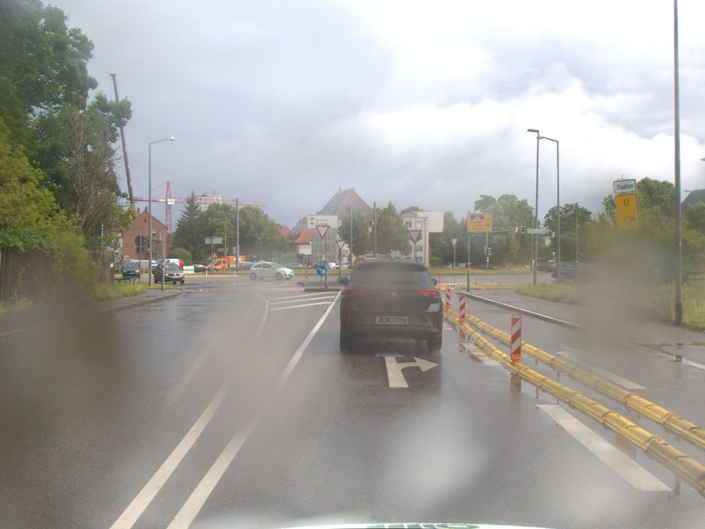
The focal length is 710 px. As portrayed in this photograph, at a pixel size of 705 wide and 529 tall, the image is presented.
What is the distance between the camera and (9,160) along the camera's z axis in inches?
1089

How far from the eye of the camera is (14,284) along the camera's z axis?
22548 mm

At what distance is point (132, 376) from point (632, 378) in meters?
6.90

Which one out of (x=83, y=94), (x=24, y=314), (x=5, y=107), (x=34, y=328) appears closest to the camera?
(x=34, y=328)

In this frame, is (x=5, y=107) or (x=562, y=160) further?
(x=5, y=107)

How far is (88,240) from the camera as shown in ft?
110

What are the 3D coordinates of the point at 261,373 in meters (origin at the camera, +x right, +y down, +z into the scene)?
(-1.24, 1.43, 9.86)

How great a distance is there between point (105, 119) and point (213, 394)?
33.5 metres

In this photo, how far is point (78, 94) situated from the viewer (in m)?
38.2

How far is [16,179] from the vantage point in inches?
1084

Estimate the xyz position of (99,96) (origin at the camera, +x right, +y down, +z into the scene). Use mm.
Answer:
(-13908, -8821, 39875)

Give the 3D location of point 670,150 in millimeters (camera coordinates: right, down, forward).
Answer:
(8124, -2783, 17813)

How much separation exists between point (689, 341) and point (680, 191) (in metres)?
3.81

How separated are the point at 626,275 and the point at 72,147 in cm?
3000

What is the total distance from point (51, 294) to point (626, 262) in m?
30.0

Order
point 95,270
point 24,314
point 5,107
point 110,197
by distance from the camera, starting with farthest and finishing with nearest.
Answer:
point 110,197, point 5,107, point 95,270, point 24,314

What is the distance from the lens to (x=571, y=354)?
462 inches

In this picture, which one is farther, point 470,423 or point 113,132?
point 113,132

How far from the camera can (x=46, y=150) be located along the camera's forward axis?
3170 cm

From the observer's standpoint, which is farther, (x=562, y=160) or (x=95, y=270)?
(x=95, y=270)

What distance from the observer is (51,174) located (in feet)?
106

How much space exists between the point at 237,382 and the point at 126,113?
3407 centimetres

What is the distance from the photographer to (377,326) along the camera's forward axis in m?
11.4
